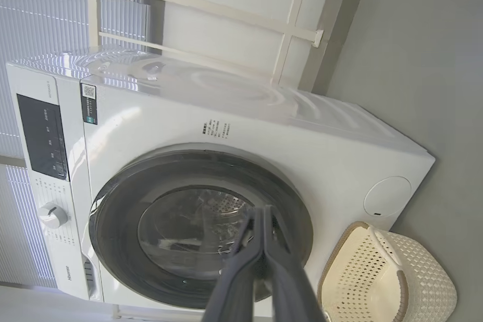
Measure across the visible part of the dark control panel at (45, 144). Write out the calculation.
True size ≈ 14.4 cm
Opposite edges: (37, 99), (51, 176)
Size in pixels = √((51 - 37)² + (176 - 99)²) = 78 px
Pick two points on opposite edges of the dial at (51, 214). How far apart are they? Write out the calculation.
True size ≈ 5.4 cm
Opposite edges: (45, 204), (60, 226)
Size in pixels = √((60 - 45)² + (226 - 204)²) = 27 px
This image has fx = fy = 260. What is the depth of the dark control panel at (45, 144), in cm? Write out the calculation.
Distance from the camera = focal length × true size / size in pixels = 260 × 14.4 / 78 = 48.0 cm
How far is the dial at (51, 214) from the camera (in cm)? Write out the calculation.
Distance from the camera = focal length × true size / size in pixels = 260 × 5.4 / 27 = 52.0 cm
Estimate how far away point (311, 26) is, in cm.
108.9
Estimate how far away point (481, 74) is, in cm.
46.1
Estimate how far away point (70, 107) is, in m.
0.417
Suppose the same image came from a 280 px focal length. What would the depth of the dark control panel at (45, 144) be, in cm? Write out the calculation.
Distance from the camera = focal length × true size / size in pixels = 280 × 14.4 / 78 = 51.7 cm
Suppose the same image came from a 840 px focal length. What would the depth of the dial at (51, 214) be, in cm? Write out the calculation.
Distance from the camera = focal length × true size / size in pixels = 840 × 5.4 / 27 = 168.0 cm
